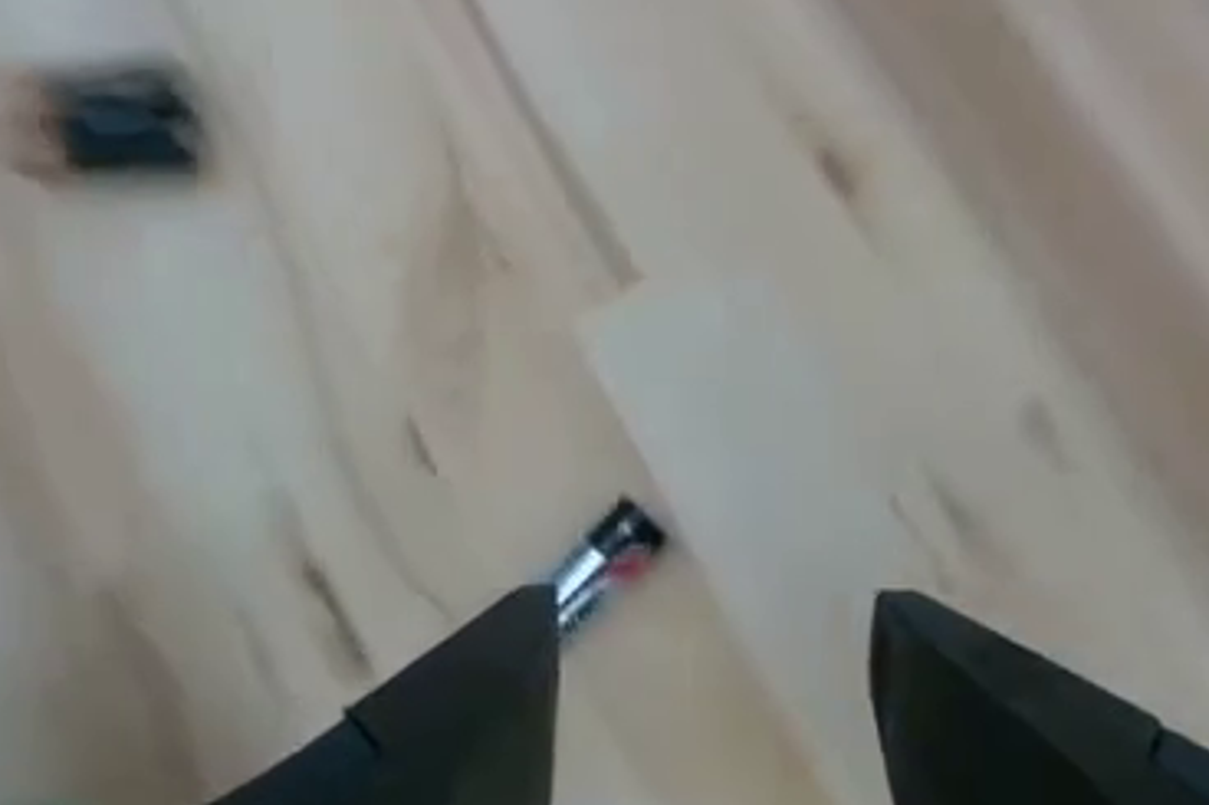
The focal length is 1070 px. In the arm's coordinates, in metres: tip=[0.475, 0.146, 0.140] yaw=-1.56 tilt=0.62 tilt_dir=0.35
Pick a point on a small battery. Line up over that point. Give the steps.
Small battery: at (602, 556)
Spot straight below the gripper: (815, 679)
Error right in the picture: about -0.045 m
Error up in the picture: about 0.027 m
Picture right, in the arm's axes = (cos(yaw), sin(yaw)) = (cos(-1.56), sin(-1.56)) = (0.011, -1.000)
Picture up, in the arm's axes = (-sin(yaw), cos(yaw)) = (1.000, 0.011)
Move = error right * picture right + error up * picture up = -0.045 * (0.011, -1.000) + 0.027 * (1.000, 0.011) = (0.027, 0.045) m
Goal = tip + move = (0.475, 0.146) + (0.027, 0.045) = (0.502, 0.191) m
Distance to move = sqrt(0.027^2 + 0.045^2) = 0.052 m
Lined up before the move (within 0.02 m)? 0.052 >= 0.02, so no
